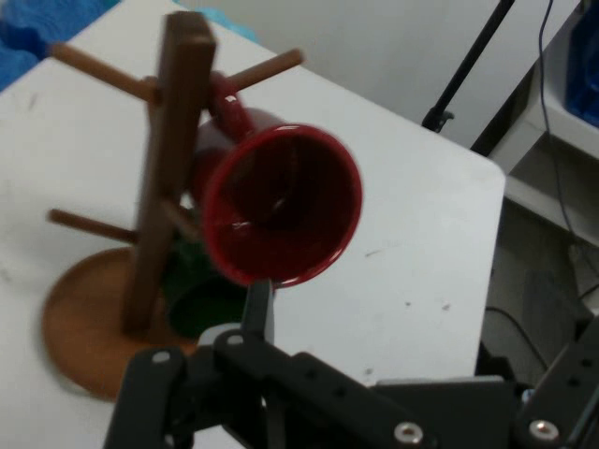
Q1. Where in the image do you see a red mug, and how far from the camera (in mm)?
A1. (281, 205), 373 mm

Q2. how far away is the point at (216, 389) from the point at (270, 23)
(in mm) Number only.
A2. 1054

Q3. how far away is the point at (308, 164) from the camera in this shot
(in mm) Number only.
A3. 357

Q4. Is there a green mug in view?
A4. Yep.

